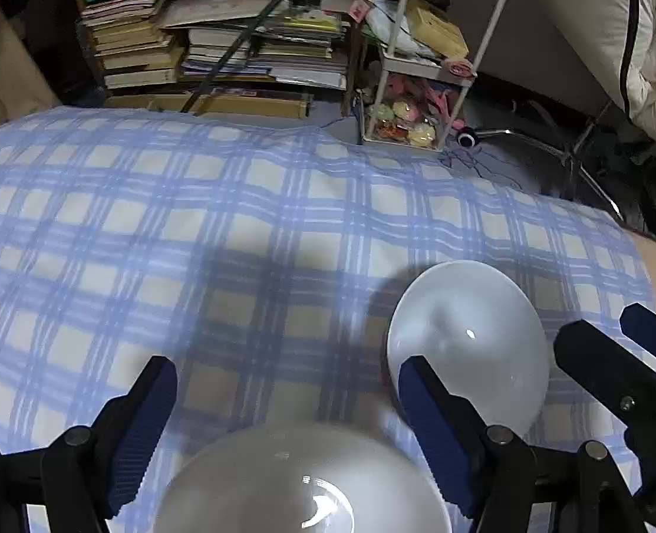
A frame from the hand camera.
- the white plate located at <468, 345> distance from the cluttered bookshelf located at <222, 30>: 83 cm.
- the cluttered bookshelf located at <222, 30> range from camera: 70 cm.
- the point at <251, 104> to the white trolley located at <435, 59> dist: 49 cm.
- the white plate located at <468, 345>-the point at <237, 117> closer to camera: The white plate located at <468, 345>.
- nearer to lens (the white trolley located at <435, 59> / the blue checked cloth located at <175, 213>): The blue checked cloth.
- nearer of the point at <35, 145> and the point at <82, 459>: The point at <82, 459>.
